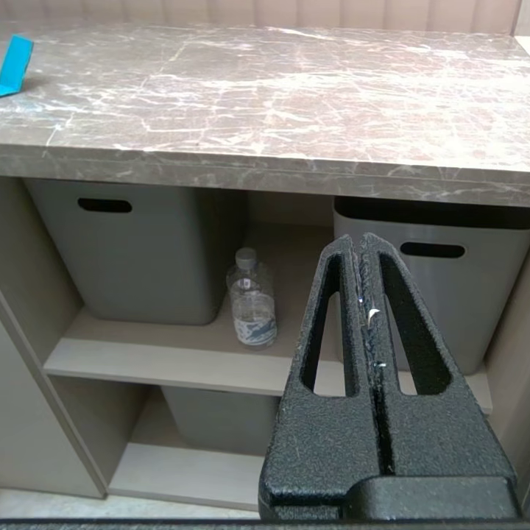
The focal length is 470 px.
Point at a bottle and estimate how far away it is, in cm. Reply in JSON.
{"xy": [249, 274], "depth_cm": 70.7}
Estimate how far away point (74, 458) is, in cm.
91.0
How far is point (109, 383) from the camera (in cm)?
98.2
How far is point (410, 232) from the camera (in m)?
0.569
